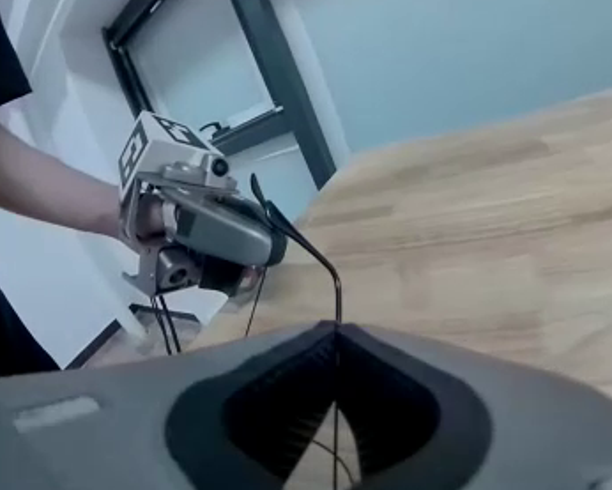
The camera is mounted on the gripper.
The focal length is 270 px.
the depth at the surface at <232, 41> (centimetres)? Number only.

90.2

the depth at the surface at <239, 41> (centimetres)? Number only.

89.2

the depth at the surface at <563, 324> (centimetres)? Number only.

11.7

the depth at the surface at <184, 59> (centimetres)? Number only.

102.9

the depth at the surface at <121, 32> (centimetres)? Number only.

99.2

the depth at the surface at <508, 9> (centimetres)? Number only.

49.3

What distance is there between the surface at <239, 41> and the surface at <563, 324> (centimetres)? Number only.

124.6

